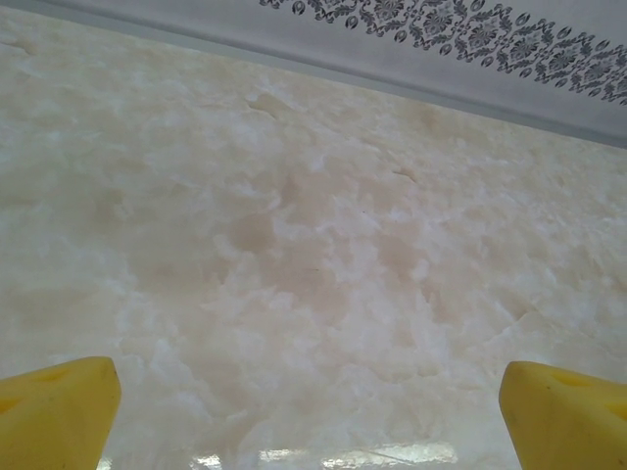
Input: The spot at pixel (x=257, y=319) or the spot at pixel (x=594, y=267), which one's closer?
Output: the spot at pixel (x=257, y=319)
Input: Can you estimate how far the spot at pixel (x=271, y=197) is from the spot at pixel (x=257, y=319)?
Output: 4.3 in
Input: Based on this photo, what's the distance between the spot at pixel (x=542, y=200) and the spot at pixel (x=594, y=267)?
Output: 3.6 in
